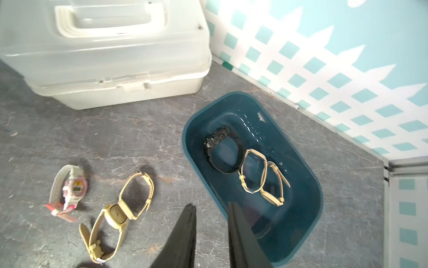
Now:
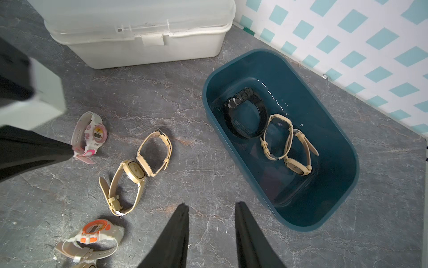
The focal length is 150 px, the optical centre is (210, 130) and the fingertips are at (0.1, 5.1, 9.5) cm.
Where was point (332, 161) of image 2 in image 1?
[301, 190]
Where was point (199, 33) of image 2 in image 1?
[179, 79]
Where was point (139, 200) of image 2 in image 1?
[121, 244]
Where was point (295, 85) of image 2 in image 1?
[267, 123]
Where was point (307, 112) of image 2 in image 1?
[279, 147]
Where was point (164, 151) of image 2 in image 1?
[147, 190]
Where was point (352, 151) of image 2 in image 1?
[316, 182]
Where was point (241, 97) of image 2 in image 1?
[219, 137]
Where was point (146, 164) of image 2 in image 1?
[127, 209]
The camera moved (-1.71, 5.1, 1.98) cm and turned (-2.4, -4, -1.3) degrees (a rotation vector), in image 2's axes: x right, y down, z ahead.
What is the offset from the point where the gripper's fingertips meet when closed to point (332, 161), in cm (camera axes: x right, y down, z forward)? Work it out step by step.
Same point in image 1: (301, 190)
Lens distortion: small, but non-square pixels can throw off triangulation
Depth by eye ≈ 25.5 cm
Right of the camera ≈ 20.8 cm
Down from the camera ≈ 4.9 cm
From the fingertips = (right, down, depth) - fingertips = (20.8, 4.9, 25.5) - (0.1, 5.1, 9.5) = (20.7, -0.2, 16.0) cm
Would the fingertips close on that exact spot? no
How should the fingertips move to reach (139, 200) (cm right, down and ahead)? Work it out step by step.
Same point in image 1: (121, 244)
Lens distortion: small, but non-square pixels can throw off triangulation
Depth by eye ≈ 22.9 cm
Right of the camera ≈ -10.8 cm
Down from the camera ≈ 10.1 cm
From the fingertips = (right, down, depth) - fingertips = (-10.8, 10.1, 22.9) - (0.1, 5.1, 9.5) = (-10.9, 5.0, 13.4) cm
Would the fingertips close on that exact spot? no
